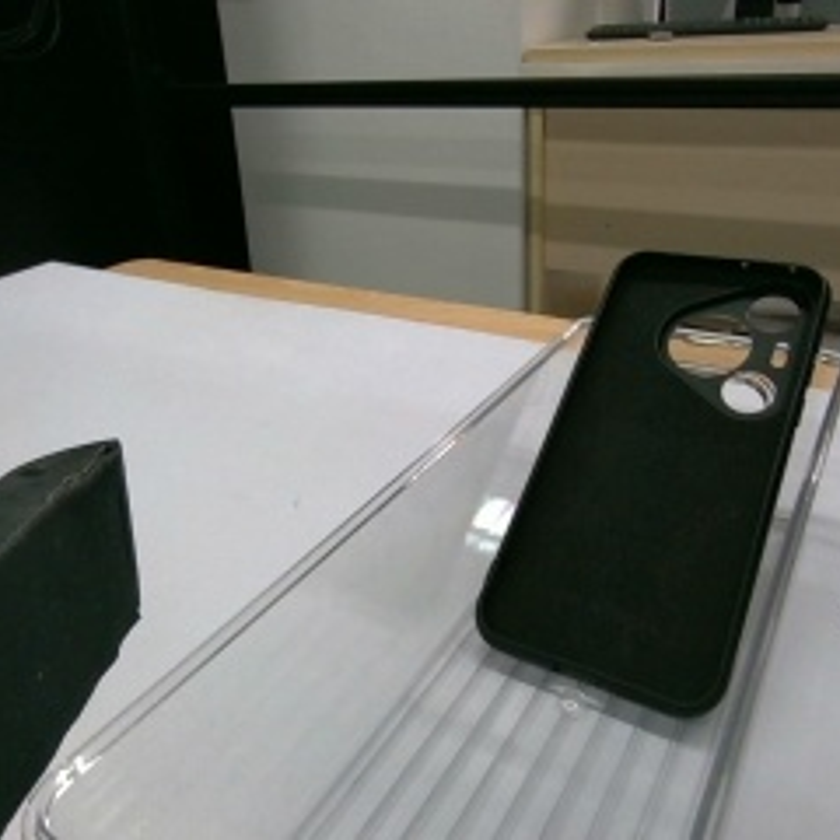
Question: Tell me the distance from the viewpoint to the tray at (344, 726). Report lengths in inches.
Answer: Approximately 8.2 inches.

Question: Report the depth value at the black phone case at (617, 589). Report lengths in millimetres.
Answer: Approximately 237 millimetres.

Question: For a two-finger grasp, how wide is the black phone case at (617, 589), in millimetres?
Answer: Approximately 76 millimetres.

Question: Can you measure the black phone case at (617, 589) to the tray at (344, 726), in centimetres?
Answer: Approximately 9.3 centimetres.

